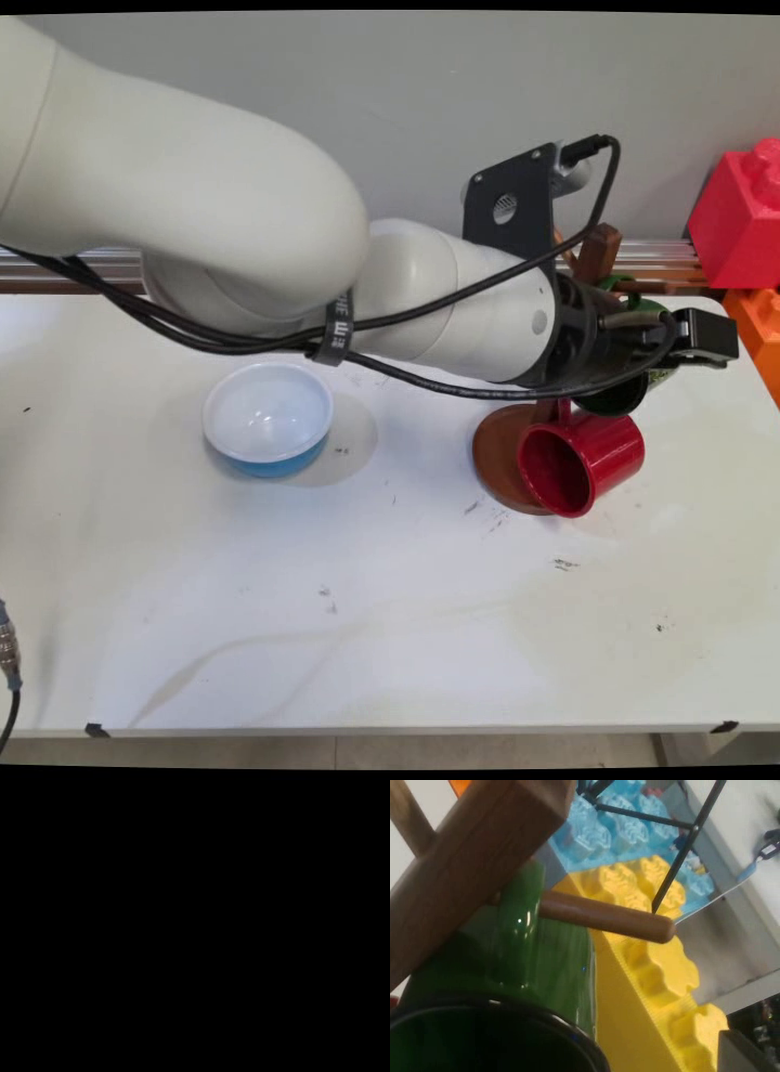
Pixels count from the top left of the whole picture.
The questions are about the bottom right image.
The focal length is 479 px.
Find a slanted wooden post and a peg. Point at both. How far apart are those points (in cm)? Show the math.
Slanted wooden post: pixel (454, 883), depth: about 15.1 cm
Peg: pixel (610, 917), depth: about 16.0 cm
Difference across the image: about 5.1 cm
Depth difference = 16.0 - 15.1 = 0.9 cm
Total distance = sqrt(difference across the image^2 + depth difference^2) = sqrt(5.1^2 + 0.9^2) = 5.2 cm
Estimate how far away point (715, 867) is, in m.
1.356
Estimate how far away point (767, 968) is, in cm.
136.0
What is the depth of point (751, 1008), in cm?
222.3
